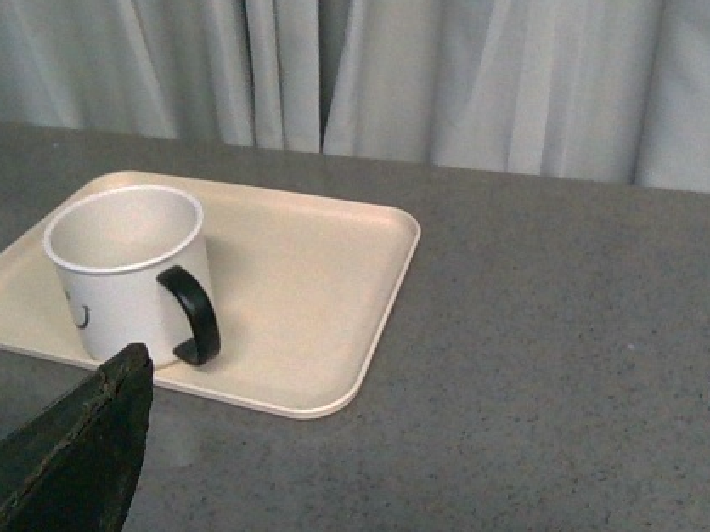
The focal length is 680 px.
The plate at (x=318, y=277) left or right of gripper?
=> left
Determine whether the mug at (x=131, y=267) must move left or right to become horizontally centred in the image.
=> right
